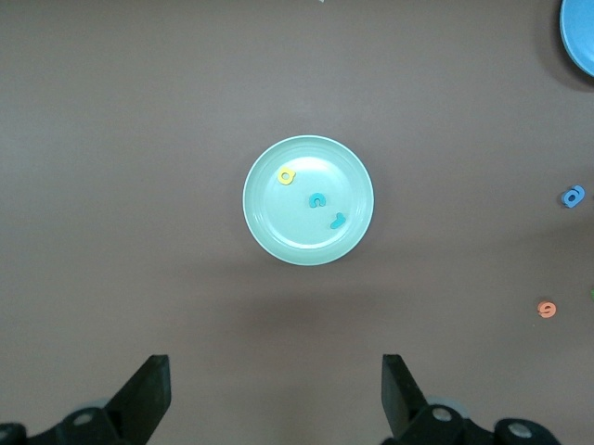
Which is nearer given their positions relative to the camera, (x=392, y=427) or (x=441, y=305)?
(x=392, y=427)

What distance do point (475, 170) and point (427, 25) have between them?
0.228 m

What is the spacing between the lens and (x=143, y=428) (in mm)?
125

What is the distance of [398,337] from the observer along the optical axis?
594 mm

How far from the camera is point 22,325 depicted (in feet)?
1.984

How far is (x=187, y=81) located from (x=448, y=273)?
50.9 cm

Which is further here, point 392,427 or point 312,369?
point 312,369

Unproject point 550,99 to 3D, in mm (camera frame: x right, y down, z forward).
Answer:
(380, -192, 540)

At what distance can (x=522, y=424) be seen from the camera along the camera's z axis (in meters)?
0.097

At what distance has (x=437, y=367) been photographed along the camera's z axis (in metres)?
0.599

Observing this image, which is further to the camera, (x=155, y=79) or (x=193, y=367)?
(x=193, y=367)

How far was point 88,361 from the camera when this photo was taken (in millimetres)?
611

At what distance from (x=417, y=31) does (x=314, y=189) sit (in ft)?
0.915

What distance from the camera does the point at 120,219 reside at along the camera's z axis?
57.7 centimetres

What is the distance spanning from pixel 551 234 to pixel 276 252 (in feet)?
1.438

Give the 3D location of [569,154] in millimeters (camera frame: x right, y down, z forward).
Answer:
(416, -112, 550)

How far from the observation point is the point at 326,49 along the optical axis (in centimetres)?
53.6

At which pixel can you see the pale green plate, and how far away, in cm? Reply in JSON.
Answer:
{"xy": [270, 233], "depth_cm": 56.2}
